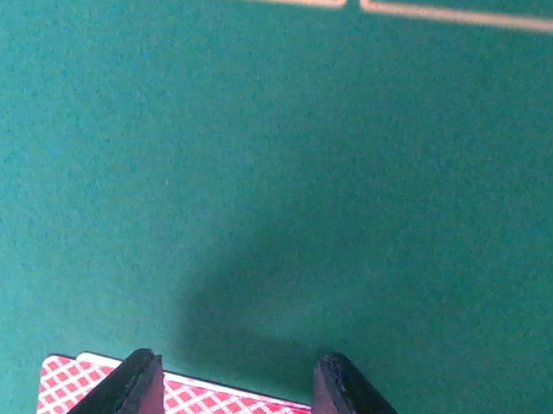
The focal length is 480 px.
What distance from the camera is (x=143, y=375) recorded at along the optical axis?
7.5 cm

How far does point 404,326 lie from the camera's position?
0.09 meters

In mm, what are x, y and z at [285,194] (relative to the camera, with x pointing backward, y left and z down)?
(-91, -2, -2)

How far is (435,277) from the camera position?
89 millimetres

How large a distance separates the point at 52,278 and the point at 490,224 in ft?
0.30

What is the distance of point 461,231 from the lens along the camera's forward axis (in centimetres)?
8.7

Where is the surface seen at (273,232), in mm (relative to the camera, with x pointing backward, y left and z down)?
(-93, 1, 5)

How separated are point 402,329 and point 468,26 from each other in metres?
0.05

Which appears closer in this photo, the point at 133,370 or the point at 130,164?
the point at 133,370

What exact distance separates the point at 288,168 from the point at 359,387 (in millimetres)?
40

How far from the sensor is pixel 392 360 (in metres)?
0.09

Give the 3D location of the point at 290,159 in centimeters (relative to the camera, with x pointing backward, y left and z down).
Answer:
(-9.0, -0.2, -0.9)

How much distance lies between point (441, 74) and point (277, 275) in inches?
1.83

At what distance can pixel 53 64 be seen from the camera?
96 mm

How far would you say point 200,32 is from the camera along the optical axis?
89 mm

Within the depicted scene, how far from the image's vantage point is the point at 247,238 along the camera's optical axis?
3.71 inches

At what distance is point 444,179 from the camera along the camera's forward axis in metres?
0.09

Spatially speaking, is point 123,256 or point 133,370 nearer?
point 133,370
